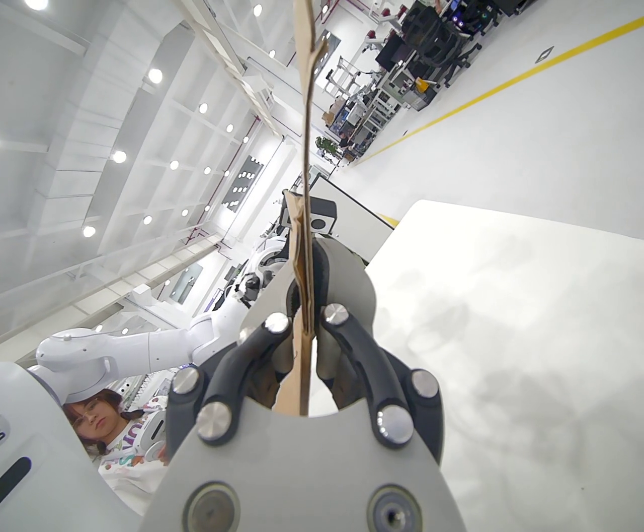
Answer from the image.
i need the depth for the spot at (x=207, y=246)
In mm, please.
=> Roughly 6520 mm from the viewpoint.
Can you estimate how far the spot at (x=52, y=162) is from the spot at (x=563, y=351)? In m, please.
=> approx 5.134 m
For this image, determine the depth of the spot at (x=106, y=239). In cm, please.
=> Estimated at 474.8 cm.
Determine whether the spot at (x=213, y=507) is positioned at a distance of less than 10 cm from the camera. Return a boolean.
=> True
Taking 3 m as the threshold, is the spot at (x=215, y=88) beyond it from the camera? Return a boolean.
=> True
